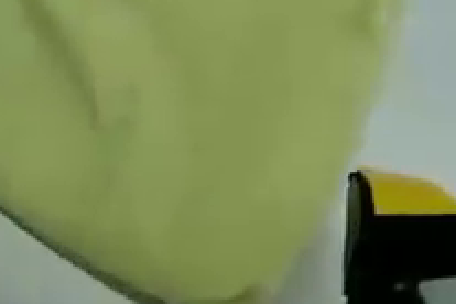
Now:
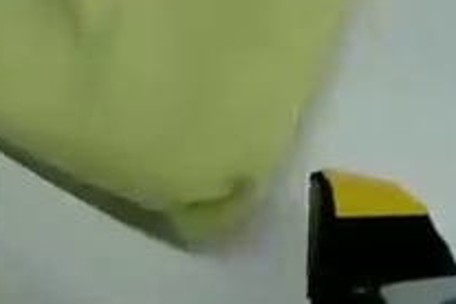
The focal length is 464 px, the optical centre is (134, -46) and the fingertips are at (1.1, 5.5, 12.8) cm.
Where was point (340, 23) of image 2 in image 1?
[362, 108]
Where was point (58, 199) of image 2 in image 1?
[77, 279]
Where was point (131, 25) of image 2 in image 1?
[148, 101]
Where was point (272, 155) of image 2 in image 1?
[293, 249]
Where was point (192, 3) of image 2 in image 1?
[211, 80]
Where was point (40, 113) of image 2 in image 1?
[55, 191]
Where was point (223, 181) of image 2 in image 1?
[243, 281]
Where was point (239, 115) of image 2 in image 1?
[260, 208]
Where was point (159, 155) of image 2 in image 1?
[178, 248]
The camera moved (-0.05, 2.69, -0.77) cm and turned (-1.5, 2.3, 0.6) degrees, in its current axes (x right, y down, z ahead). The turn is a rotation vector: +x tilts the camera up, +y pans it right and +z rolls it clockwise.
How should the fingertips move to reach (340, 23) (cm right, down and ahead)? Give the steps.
Same point in image 1: (362, 108)
Lens distortion: too large to triangulate
Depth ≈ 16.7 cm
Right of the camera ≈ 8.0 cm
Down from the camera ≈ 2.7 cm
From the fingertips = (right, down, depth) - fingertips = (8.0, 2.7, 16.7) - (1.1, 5.5, 12.8) = (6.9, -2.8, 3.9) cm
Is that point where the fingertips would close? no
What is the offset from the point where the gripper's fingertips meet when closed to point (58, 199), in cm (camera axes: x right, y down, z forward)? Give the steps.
Same point in image 1: (77, 279)
Lens distortion: too large to triangulate
Depth ≈ 14.8 cm
Right of the camera ≈ -2.7 cm
Down from the camera ≈ 8.8 cm
From the fingertips = (right, down, depth) - fingertips = (-2.7, 8.8, 14.8) - (1.1, 5.5, 12.8) = (-3.8, 3.3, 2.0) cm
Is that point where the fingertips would close? no
